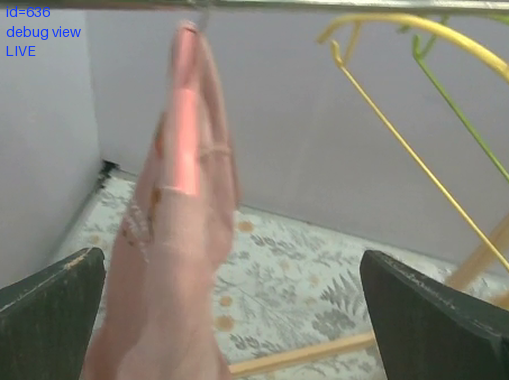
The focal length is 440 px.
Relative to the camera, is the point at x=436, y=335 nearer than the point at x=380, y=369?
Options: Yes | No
Yes
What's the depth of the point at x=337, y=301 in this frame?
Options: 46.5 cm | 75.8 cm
75.8 cm
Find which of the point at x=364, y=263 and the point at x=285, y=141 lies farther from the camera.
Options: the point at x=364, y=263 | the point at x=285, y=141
the point at x=285, y=141
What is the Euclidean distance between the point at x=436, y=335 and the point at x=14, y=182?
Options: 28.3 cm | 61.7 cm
61.7 cm
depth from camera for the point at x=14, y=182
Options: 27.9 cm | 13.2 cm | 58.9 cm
58.9 cm
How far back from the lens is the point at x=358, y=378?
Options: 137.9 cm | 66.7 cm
66.7 cm
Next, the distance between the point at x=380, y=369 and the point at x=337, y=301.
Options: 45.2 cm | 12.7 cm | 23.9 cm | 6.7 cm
12.7 cm
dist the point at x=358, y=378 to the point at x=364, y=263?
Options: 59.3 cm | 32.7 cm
59.3 cm
